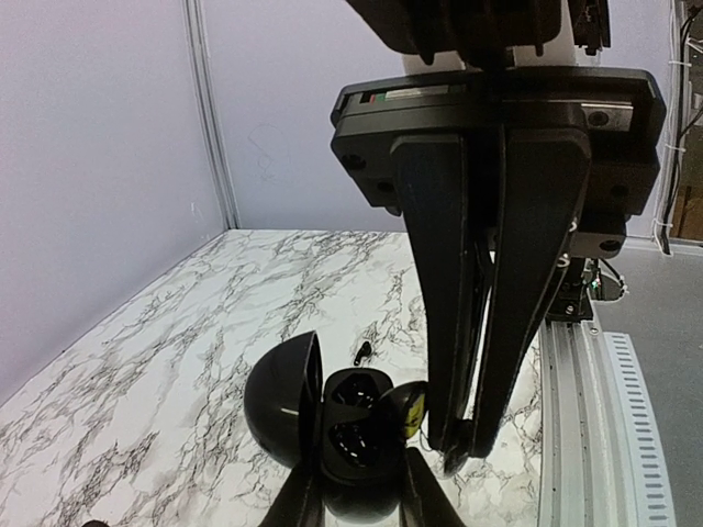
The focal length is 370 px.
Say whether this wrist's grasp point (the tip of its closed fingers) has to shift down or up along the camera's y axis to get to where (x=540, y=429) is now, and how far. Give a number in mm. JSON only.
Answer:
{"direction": "down", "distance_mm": 97}

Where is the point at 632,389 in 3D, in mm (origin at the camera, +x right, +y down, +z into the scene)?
(298, 128, 314)

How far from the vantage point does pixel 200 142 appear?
2.703ft

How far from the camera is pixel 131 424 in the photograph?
0.353 meters

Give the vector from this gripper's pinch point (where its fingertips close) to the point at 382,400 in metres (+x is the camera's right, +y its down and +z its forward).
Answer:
(0.005, -0.020, -0.003)

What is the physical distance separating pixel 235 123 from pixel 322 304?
1.829 feet

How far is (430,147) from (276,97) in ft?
2.585

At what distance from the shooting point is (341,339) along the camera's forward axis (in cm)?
46.6

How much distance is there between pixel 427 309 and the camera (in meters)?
0.087

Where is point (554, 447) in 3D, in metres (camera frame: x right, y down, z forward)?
(0.179, 0.161, 0.281)

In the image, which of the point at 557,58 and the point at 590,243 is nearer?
the point at 557,58

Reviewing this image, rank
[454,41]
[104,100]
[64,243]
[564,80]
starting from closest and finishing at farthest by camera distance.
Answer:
[454,41] < [564,80] < [64,243] < [104,100]

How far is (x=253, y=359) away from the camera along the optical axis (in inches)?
17.60

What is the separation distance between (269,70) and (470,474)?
0.825m

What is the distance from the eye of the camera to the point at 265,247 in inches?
30.18

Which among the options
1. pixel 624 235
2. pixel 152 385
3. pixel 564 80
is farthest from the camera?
pixel 152 385

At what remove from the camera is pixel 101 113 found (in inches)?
21.79

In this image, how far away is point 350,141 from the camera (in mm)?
102

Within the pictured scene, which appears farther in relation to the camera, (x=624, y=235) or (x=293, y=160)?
(x=293, y=160)

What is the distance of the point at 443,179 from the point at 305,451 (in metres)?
0.069

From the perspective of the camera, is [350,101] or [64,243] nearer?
[350,101]

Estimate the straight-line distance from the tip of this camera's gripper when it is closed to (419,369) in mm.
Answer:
318

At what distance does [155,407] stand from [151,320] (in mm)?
225

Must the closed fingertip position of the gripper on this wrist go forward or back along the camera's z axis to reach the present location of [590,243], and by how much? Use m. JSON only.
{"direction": "forward", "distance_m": 0.018}

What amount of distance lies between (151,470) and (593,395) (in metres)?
0.464

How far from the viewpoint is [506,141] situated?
0.255 ft

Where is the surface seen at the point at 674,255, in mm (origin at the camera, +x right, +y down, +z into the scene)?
(607, -30, 532)
